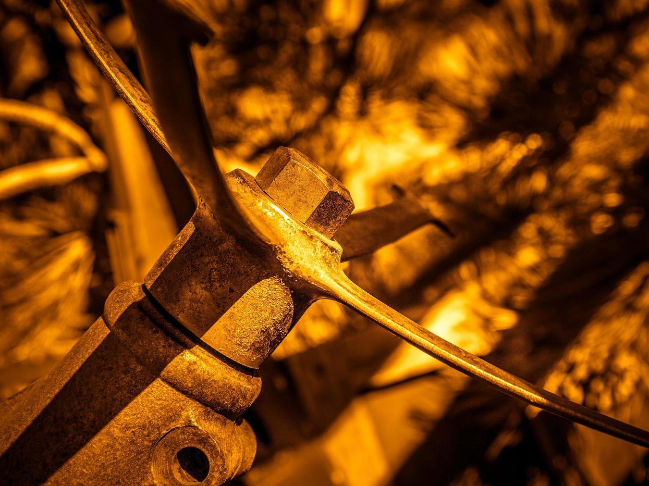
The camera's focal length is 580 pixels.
length estimate for the hex nut at (305,190) (centimeters)	2.5
